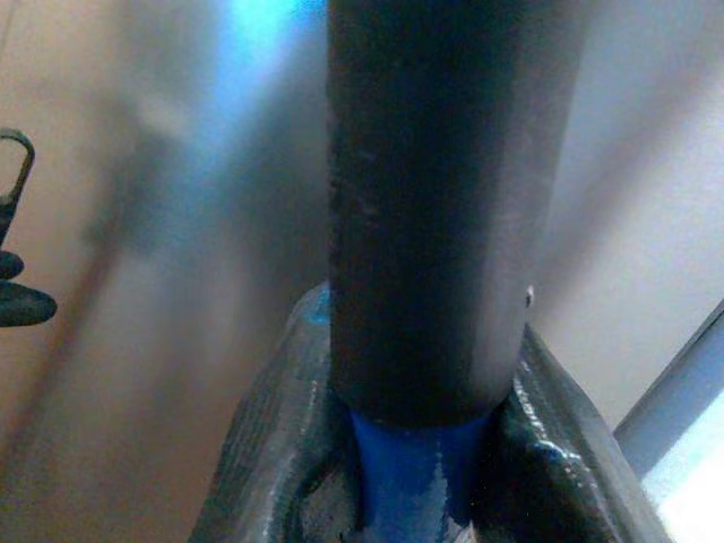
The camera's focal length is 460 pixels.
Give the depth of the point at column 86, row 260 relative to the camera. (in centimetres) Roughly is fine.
31
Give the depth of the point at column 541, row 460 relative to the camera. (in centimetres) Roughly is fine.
6
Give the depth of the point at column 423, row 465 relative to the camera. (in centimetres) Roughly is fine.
6
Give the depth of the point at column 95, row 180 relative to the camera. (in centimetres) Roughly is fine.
29
